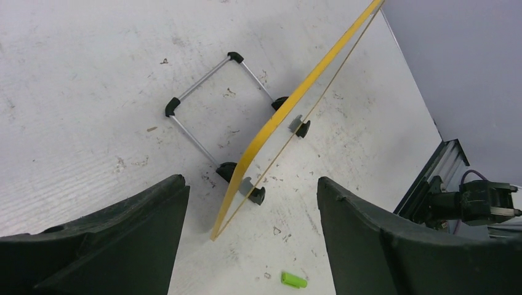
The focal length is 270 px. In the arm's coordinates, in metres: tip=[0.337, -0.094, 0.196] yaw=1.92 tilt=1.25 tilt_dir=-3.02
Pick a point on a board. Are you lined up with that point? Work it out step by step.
Board: pixel (281, 119)
Spot straight below the gripper: (242, 183)
Offset right in the image ~ 0.006 m
Offset up in the image ~ 0.030 m
Image right, in the arm's axes = (cos(yaw), sin(yaw)) = (cos(1.92), sin(1.92)) = (-0.342, 0.940)
Image up, in the arm's axes = (-sin(yaw), cos(yaw)) = (-0.940, -0.342)
Move = offset right * image right + offset up * image up = 0.006 * (-0.342, 0.940) + 0.030 * (-0.940, -0.342) = (-0.030, -0.005) m
Target = tip + move = (0.337, -0.094) + (-0.030, -0.005) = (0.307, -0.099) m
Distance to move = sqrt((-0.030)**2 + (-0.005)**2) = 0.030 m
Lined up (within 0.02 m)? 0.030 >= 0.02, so no
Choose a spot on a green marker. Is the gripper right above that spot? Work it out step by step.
Green marker: pixel (292, 281)
Spot straight below the gripper: (242, 183)
Offset right in the image ~ 0.184 m
Offset up in the image ~ -0.095 m
Image right, in the arm's axes = (cos(yaw), sin(yaw)) = (cos(1.92), sin(1.92)) = (-0.342, 0.940)
Image up, in the arm's axes = (-sin(yaw), cos(yaw)) = (-0.940, -0.342)
Move = offset right * image right + offset up * image up = 0.184 * (-0.342, 0.940) + (-0.095) * (-0.940, -0.342) = (0.026, 0.205) m
Target = tip + move = (0.337, -0.094) + (0.026, 0.205) = (0.363, 0.111) m
Distance to move = sqrt(0.026**2 + 0.205**2) = 0.207 m
Lined up (within 0.02 m)? 0.207 >= 0.02, so no
